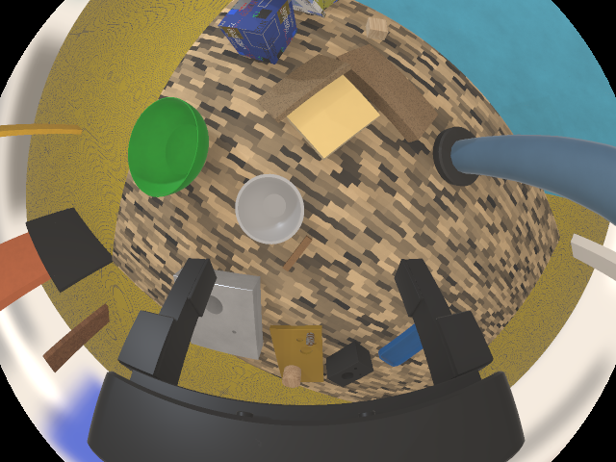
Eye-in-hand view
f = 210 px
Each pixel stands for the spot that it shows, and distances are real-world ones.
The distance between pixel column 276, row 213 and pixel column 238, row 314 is 16 centimetres.
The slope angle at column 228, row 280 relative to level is 90°.
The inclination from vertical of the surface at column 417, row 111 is 66°.
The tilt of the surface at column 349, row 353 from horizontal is 90°.
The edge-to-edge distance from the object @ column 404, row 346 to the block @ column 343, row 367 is 2 centimetres.
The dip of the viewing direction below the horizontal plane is 74°.
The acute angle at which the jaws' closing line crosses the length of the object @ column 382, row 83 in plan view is 45°.
